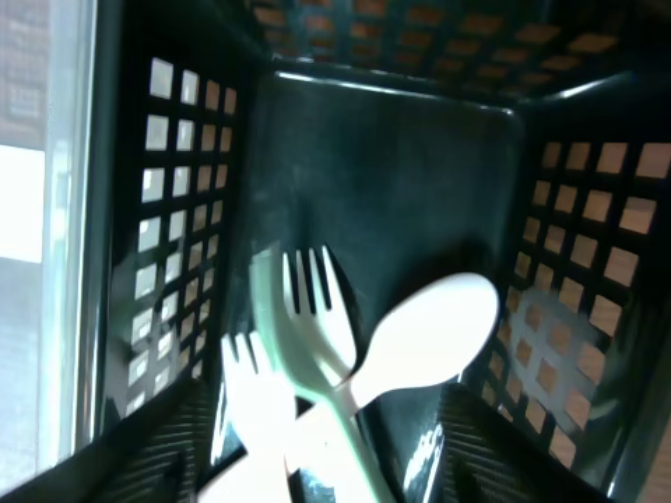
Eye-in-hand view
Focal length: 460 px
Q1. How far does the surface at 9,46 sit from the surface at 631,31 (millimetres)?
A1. My estimate is 202 mm.

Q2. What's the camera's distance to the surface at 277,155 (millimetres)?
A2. Roughly 168 mm from the viewpoint.

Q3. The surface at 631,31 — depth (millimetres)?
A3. Maybe 96 mm.

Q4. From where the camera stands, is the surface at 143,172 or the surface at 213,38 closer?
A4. The surface at 143,172 is nearer.

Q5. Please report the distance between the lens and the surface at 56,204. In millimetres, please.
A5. 180 mm.

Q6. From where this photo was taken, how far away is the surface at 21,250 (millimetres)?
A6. It's about 184 mm away.

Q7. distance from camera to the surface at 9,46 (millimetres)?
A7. The camera is 167 mm from the surface at 9,46.

